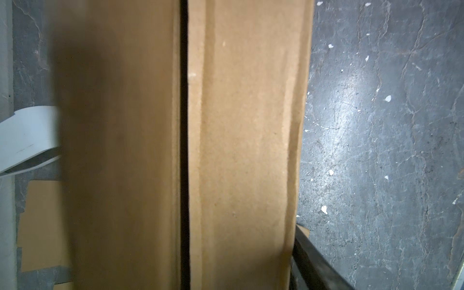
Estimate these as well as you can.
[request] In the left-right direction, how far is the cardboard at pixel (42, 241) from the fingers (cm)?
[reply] left by 31.0 cm
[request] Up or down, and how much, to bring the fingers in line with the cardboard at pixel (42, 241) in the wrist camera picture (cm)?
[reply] down by 17.6 cm
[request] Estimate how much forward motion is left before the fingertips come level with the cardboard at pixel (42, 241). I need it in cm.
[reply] around 11.0 cm
